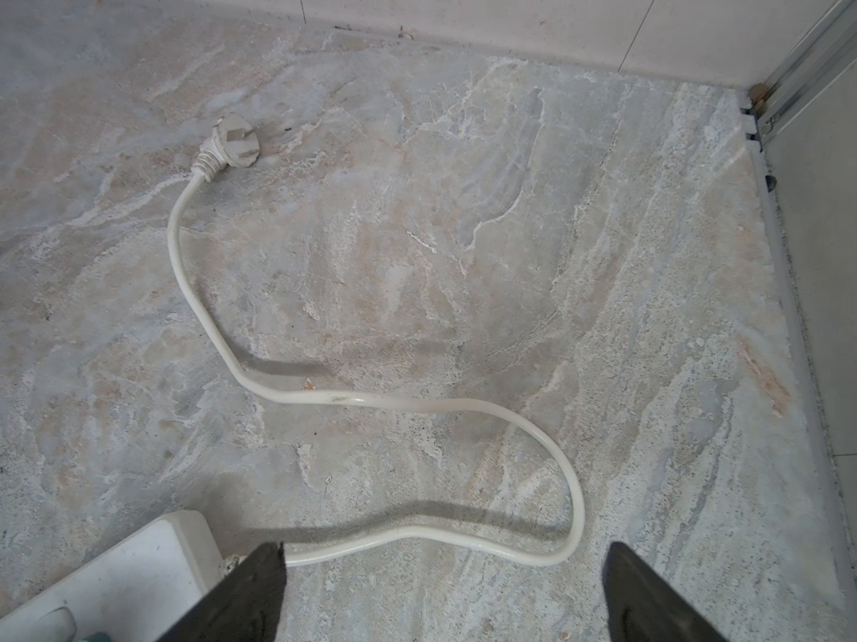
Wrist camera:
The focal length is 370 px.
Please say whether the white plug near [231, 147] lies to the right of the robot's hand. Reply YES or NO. NO.
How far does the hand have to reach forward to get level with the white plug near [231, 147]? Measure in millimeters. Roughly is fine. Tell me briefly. About 257 millimetres, forward only.
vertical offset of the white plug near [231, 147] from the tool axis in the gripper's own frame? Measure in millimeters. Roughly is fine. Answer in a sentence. Moving 91 millimetres up aligns it.
